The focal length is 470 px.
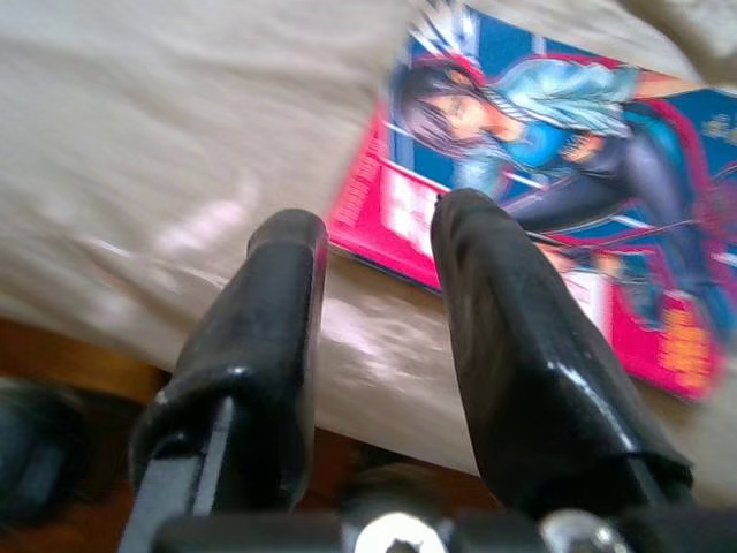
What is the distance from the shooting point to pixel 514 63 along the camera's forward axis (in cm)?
26.0

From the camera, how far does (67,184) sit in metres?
0.260

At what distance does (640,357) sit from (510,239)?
201 mm

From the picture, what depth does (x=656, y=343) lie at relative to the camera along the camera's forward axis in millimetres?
229

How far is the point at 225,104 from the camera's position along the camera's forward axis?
0.861ft

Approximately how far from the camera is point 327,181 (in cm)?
26.0

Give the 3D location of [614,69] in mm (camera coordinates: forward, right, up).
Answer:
(261, 144, 116)

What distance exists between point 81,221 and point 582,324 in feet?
0.919

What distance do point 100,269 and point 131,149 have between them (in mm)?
72

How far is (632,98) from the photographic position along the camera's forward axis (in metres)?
0.256

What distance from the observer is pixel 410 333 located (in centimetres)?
25.5

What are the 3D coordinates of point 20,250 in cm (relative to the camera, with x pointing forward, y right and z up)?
(27.2, -20.4, 1.2)

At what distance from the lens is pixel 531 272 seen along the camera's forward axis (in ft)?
0.213

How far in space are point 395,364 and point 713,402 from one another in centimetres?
16.5

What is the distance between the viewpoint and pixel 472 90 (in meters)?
0.255

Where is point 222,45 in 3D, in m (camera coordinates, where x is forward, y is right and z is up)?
(0.265, -0.082, 0.131)

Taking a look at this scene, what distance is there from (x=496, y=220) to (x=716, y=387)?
0.231 meters
